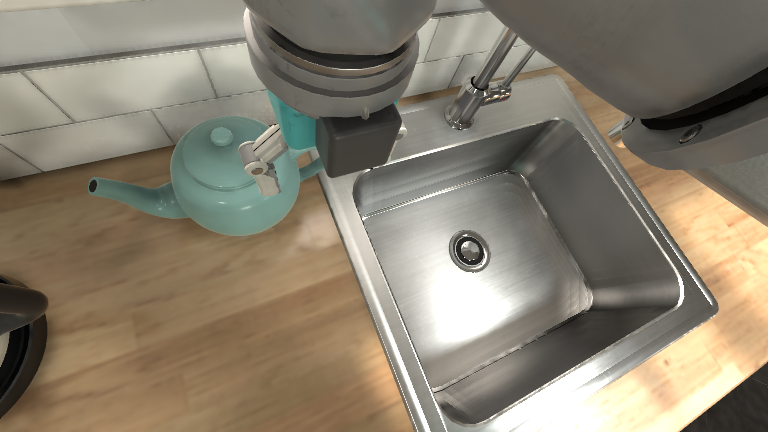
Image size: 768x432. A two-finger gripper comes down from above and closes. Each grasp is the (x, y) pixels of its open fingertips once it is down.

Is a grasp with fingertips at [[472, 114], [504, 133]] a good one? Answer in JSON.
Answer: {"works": false, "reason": "finger_hits_object"}

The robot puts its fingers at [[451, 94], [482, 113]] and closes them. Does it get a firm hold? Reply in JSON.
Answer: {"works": true}

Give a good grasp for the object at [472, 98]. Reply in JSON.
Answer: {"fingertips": [[450, 100], [489, 104]]}

